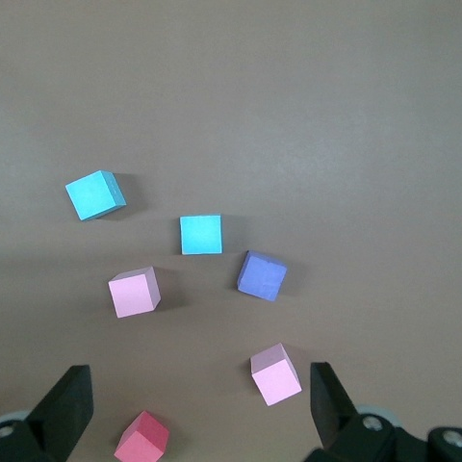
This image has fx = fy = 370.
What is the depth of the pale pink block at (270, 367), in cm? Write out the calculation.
Actual size: about 8.1 cm
Edge pixels: (262, 351), (286, 397)
Apparent size = sqrt((286 - 262)^2 + (397 - 351)^2) = 52 px
Depth = focal length * actual size / apparent size = 370 * 8.1 / 52 = 57.6 cm
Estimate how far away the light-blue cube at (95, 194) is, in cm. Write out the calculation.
Actual size: about 7.4 cm
Edge pixels: (73, 205), (118, 185)
Apparent size = sqrt((118 - 73)^2 + (205 - 185)^2) = 49 px
Depth = focal length * actual size / apparent size = 370 * 7.4 / 49 = 55.9 cm
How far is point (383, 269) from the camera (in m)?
0.624
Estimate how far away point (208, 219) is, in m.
0.565
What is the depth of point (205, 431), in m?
0.661
